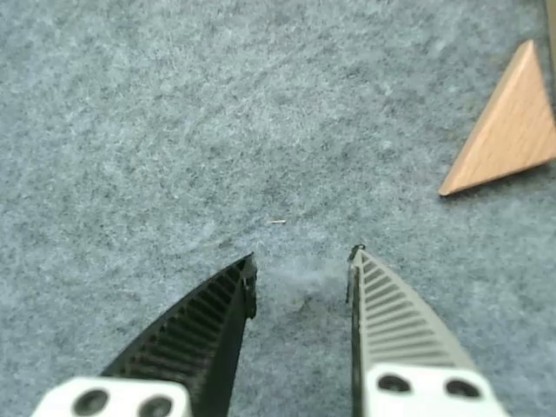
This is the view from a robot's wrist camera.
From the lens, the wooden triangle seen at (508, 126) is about 11.1 centimetres away.
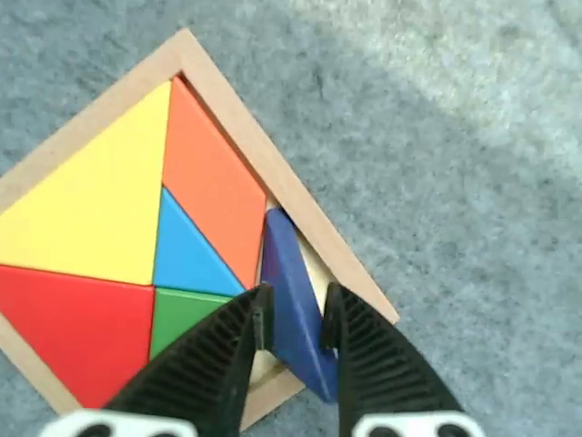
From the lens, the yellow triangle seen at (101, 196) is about 13.4 centimetres away.
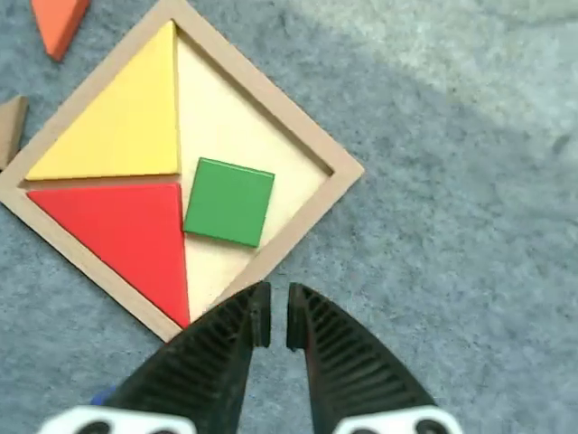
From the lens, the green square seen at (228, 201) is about 18.4 centimetres away.
